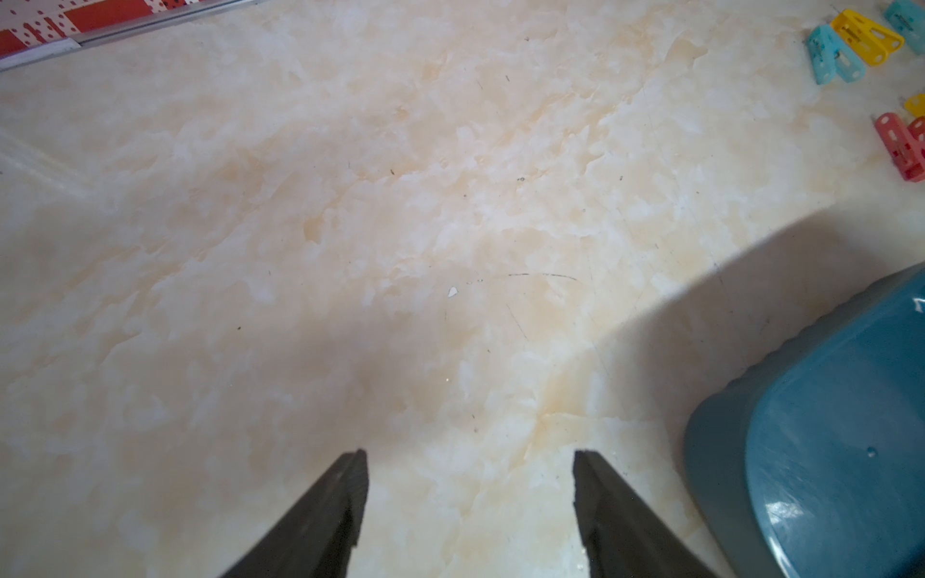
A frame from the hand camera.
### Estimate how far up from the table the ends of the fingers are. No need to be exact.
10 centimetres

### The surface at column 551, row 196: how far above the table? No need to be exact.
0 centimetres

